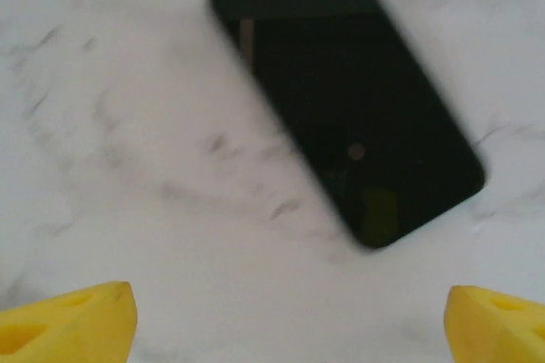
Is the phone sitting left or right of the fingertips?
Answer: Right!
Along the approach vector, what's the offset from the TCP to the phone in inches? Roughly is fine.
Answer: 4in ahead.
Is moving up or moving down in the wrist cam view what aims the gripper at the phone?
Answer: Up, in its own frame.
